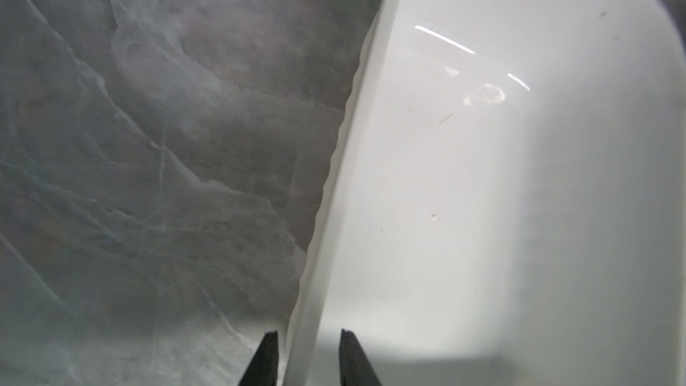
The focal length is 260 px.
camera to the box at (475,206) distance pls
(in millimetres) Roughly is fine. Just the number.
159

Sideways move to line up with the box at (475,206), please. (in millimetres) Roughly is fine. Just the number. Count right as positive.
101

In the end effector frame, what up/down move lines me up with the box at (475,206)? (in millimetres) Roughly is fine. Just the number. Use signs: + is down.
-12

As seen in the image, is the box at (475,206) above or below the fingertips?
above

